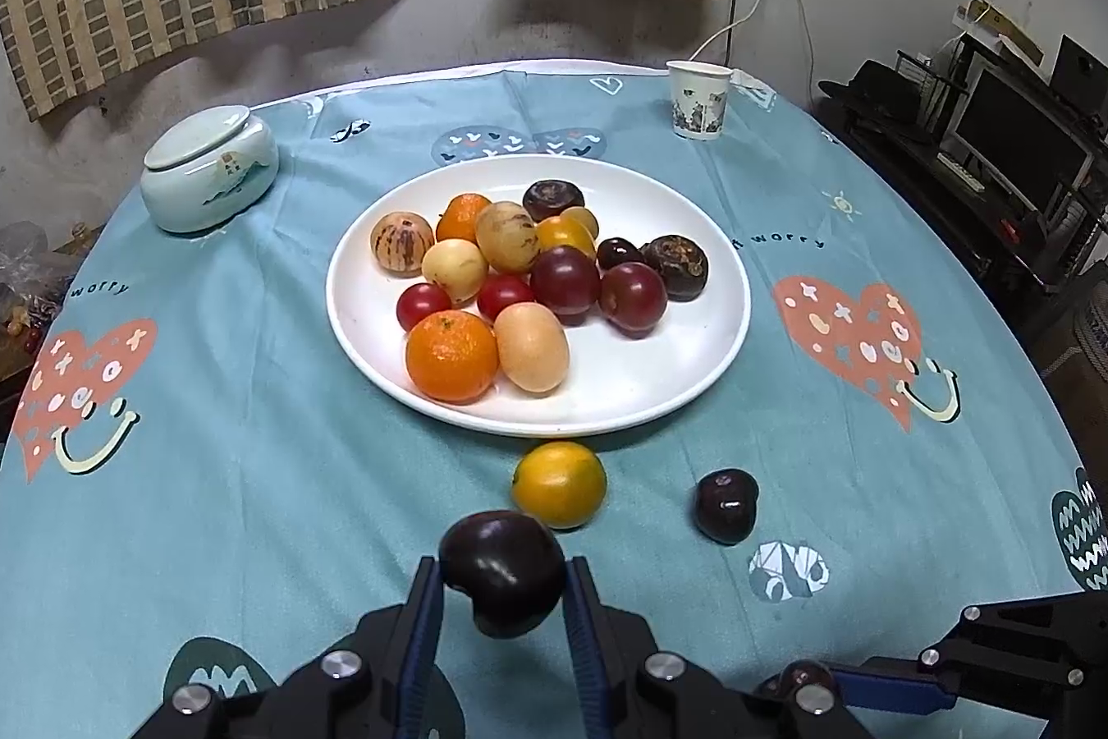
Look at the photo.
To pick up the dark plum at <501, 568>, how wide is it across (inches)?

1.0 in.

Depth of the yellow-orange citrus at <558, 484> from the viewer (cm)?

20.9 cm.

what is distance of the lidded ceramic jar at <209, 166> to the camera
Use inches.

12.6 in.

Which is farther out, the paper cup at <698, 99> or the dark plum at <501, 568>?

The paper cup.

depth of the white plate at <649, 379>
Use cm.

26.5 cm.

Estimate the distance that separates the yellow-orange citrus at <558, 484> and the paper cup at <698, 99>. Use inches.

17.7 in.

